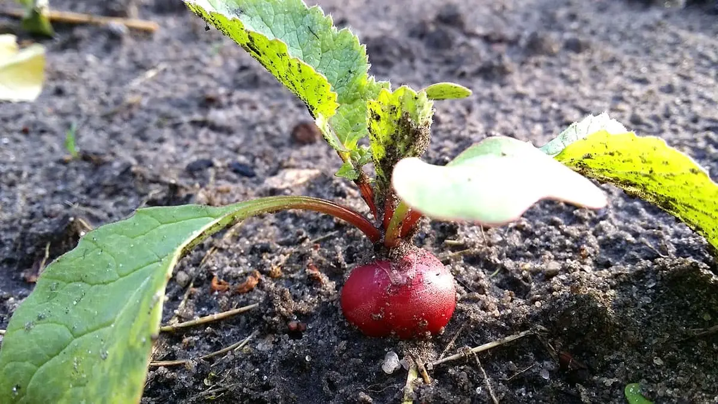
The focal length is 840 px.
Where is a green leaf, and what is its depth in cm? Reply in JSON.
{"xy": [491, 182], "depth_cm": 13.5}
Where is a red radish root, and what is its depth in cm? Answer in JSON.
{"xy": [399, 295], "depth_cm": 16.9}
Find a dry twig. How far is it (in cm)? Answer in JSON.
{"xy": [209, 354], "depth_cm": 18.3}
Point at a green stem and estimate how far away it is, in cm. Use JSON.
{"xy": [316, 207], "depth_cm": 17.7}
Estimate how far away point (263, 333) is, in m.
0.186
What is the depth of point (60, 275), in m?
0.164
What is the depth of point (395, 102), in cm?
16.5
